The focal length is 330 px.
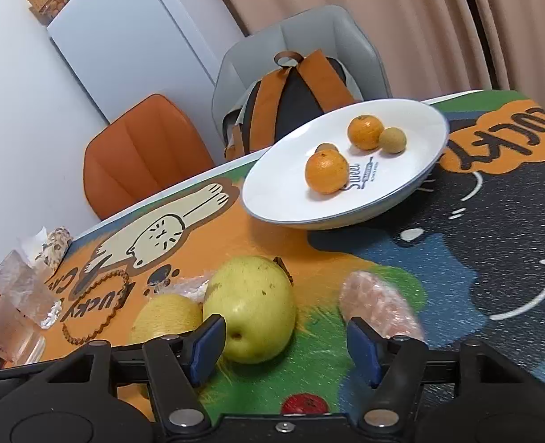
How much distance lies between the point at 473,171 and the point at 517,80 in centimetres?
141.1

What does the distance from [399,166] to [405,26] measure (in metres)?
1.23

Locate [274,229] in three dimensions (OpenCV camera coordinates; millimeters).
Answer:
(2, 8, 323)

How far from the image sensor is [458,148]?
0.28 meters

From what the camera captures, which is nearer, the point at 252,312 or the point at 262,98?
the point at 252,312

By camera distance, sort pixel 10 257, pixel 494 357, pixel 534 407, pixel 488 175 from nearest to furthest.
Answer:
pixel 534 407 → pixel 494 357 → pixel 488 175 → pixel 10 257

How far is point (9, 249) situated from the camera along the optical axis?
2.487ft

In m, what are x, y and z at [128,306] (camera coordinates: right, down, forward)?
(-0.167, 0.095, 0.350)

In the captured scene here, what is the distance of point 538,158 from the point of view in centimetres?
21.3

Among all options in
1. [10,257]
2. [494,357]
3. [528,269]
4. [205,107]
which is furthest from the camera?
[205,107]

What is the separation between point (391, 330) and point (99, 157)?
1.19 m

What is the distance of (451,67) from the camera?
119.8 cm

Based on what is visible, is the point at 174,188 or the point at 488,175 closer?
the point at 488,175

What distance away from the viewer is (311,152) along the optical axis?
1.207 feet

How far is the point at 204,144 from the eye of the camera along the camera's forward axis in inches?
41.46

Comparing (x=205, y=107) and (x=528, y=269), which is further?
(x=205, y=107)

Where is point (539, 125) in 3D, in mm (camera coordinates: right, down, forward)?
(264, -102, 241)

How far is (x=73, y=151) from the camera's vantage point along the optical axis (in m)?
1.05

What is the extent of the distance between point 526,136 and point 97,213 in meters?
1.22

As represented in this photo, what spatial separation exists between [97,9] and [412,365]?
1.31 m

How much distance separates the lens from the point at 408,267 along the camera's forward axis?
0.21m

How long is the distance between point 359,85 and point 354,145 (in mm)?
395

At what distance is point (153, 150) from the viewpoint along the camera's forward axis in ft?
3.58
